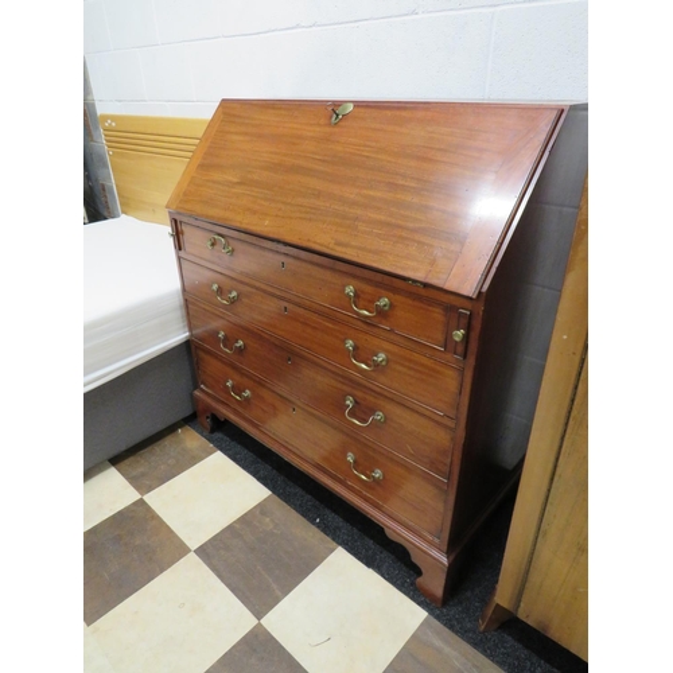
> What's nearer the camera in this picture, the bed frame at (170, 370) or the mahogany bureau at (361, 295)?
the mahogany bureau
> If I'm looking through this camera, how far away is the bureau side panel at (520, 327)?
1.42 m
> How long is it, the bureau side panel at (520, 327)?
1.03 m
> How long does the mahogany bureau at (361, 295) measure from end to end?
1.15 m
